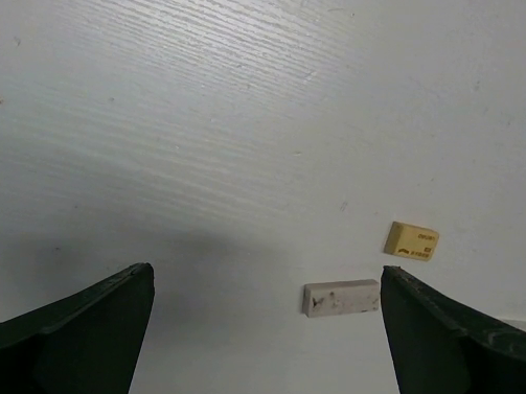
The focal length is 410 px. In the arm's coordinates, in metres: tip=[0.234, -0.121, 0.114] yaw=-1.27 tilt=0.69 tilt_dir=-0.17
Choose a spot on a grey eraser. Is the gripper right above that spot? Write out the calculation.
Grey eraser: pixel (342, 298)
Where the gripper would land: (209, 210)
Gap right in the picture ≈ 0.086 m
Gap up in the picture ≈ -0.065 m
Picture right, in the arm's axes = (cos(yaw), sin(yaw)) = (cos(-1.27), sin(-1.27)) = (0.296, -0.955)
Picture up, in the arm's axes = (-sin(yaw), cos(yaw)) = (0.955, 0.296)
Move = gap right × picture right + gap up × picture up = 0.086 × (0.296, -0.955) + (-0.065) × (0.955, 0.296) = (-0.037, -0.101) m
New position = tip + move = (0.234, -0.121) + (-0.037, -0.101) = (0.197, -0.222) m
Distance to move = √((-0.037)² + (-0.101)²) = 0.108 m
Lined up (within 0.02 m)? 0.108 ≥ 0.02, so no
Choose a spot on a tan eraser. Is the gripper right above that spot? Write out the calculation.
Tan eraser: pixel (411, 240)
Where the gripper would land: (209, 210)
Gap right in the picture ≈ 0.135 m
Gap up in the picture ≈ -0.028 m
Picture right, in the arm's axes = (cos(yaw), sin(yaw)) = (cos(-1.27), sin(-1.27)) = (0.296, -0.955)
Picture up, in the arm's axes = (-sin(yaw), cos(yaw)) = (0.955, 0.296)
Move = gap right × picture right + gap up × picture up = 0.135 × (0.296, -0.955) + (-0.028) × (0.955, 0.296) = (0.013, -0.137) m
New position = tip + move = (0.234, -0.121) + (0.013, -0.137) = (0.247, -0.258) m
Distance to move = √(0.013² + (-0.137)²) = 0.138 m
Lined up (within 0.02 m)? 0.138 ≥ 0.02, so no
